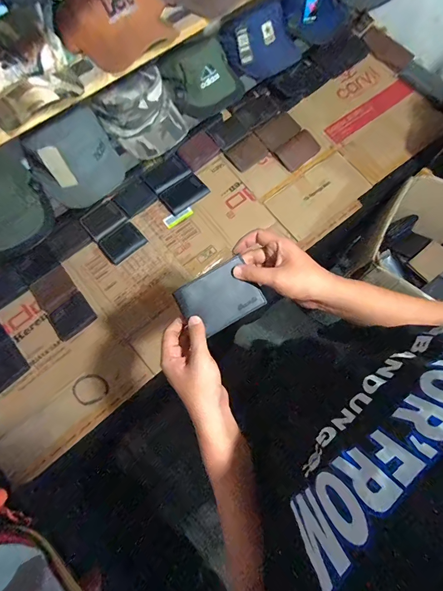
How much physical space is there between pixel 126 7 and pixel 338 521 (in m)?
0.784

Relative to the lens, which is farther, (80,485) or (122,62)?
(80,485)

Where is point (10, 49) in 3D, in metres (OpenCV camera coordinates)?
(-0.338, -0.394, 0.510)

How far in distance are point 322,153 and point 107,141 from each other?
65.3 cm

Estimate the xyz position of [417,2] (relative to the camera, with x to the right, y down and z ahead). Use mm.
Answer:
(634, -950, 1032)

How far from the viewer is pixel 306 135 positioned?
103.3 cm

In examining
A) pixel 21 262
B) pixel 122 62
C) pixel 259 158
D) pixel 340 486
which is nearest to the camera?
pixel 340 486

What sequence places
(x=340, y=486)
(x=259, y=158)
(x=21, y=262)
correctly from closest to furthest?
(x=340, y=486) < (x=21, y=262) < (x=259, y=158)

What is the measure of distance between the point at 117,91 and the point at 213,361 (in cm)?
62.4

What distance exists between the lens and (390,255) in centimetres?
97.9

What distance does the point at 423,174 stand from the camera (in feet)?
3.031

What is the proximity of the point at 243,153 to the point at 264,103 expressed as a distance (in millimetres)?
211

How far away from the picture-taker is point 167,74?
2.457 ft

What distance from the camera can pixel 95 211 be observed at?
3.031 feet

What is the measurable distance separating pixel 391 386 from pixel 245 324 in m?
0.216

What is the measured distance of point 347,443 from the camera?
262 mm

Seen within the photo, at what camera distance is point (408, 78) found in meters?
1.173

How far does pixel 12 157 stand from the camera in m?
0.693

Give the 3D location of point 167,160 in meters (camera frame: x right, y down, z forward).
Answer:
(-0.167, -0.414, 0.981)

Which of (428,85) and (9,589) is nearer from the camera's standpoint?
(9,589)

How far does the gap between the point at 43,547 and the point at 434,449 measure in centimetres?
88.0

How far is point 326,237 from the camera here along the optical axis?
98.3cm

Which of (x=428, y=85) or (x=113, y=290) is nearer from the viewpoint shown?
(x=113, y=290)
